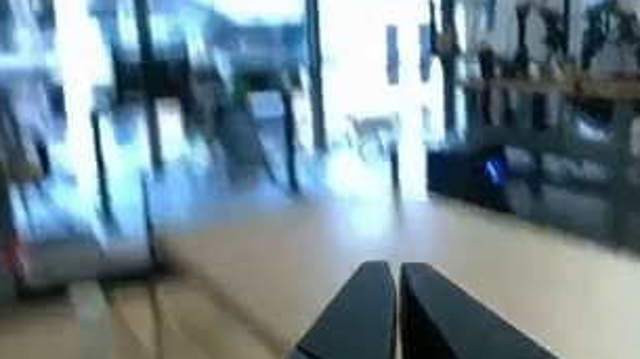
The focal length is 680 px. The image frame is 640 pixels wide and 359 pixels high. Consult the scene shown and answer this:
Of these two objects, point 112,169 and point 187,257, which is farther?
point 112,169

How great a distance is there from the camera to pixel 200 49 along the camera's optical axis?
13.740ft

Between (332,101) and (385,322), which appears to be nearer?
(385,322)

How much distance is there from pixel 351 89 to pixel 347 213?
4099 mm

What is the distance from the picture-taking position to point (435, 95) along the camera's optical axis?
447.8 cm

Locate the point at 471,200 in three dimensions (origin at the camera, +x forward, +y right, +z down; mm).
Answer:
(3622, 812, 113)

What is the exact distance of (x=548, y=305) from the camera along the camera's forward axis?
0.966 feet

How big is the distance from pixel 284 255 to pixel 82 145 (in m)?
3.878

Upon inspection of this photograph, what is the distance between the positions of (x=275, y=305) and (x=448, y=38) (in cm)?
435.8

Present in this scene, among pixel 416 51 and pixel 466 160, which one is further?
pixel 416 51

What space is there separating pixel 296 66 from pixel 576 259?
4130 millimetres

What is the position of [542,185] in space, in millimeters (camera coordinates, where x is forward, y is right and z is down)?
(4062, 1344, 39)

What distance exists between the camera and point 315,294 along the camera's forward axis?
32.3cm

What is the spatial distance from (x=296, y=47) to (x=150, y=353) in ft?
12.859

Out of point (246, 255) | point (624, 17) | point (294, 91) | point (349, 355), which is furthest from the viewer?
point (294, 91)

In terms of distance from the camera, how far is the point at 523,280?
12.93 inches

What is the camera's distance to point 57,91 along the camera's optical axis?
154.93 inches

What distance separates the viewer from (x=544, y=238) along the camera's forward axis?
1.285 feet

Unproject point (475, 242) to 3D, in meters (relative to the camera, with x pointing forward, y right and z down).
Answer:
(0.390, 0.090, 0.036)

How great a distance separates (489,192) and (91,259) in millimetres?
3072

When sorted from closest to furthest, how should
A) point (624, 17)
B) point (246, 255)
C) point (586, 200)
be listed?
point (246, 255) → point (624, 17) → point (586, 200)

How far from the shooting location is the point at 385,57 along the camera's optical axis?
177.67 inches

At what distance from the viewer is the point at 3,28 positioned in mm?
3817
